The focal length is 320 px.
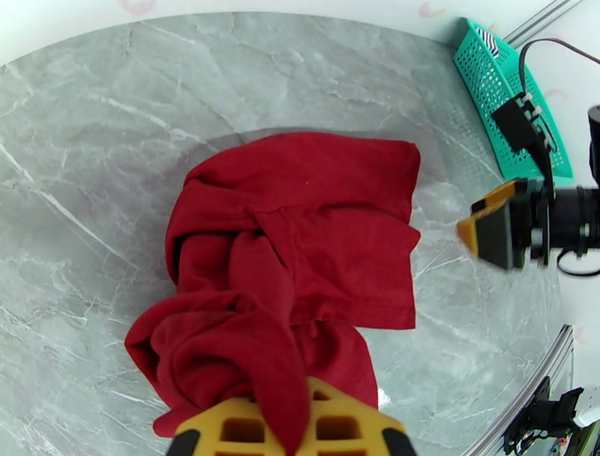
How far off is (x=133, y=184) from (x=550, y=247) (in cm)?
38.4

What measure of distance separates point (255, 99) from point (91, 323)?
0.280 meters

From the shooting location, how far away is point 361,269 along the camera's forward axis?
11.98 inches

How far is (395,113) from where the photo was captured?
0.396 meters

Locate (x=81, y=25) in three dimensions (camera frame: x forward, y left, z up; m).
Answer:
(0.247, 0.263, 0.262)

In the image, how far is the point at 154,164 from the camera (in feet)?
0.883

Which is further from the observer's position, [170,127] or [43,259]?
[170,127]

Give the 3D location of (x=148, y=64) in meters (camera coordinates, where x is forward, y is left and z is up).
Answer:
(0.286, 0.162, 0.192)

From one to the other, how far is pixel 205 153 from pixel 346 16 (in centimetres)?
34.8

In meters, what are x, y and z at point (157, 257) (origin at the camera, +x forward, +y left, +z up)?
(0.255, 0.116, -0.019)

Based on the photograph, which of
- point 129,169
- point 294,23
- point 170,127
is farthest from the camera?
point 294,23

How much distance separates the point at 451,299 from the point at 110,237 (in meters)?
0.393

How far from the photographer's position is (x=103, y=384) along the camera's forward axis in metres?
0.211

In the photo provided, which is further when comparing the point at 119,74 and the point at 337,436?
the point at 119,74

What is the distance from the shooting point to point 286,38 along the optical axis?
0.360 metres

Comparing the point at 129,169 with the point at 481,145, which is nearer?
the point at 129,169

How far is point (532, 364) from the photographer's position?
41.8cm

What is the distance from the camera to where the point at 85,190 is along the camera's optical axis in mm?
240

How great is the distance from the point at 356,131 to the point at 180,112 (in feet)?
0.672

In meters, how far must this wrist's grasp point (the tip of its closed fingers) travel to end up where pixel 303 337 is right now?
0.173

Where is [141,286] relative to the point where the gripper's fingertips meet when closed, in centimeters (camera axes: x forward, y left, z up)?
(15.4, 13.1, 0.5)

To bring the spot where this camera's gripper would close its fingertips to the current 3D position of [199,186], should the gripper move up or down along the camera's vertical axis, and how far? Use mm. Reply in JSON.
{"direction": "up", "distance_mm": 88}

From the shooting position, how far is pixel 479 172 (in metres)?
0.445

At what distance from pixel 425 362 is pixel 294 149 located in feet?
0.927

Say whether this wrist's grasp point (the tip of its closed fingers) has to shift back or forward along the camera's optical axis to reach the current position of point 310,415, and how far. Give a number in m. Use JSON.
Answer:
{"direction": "back", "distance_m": 0.024}

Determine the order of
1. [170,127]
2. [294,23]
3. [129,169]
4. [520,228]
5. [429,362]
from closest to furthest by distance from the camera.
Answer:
[520,228], [129,169], [170,127], [429,362], [294,23]

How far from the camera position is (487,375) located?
0.364 m
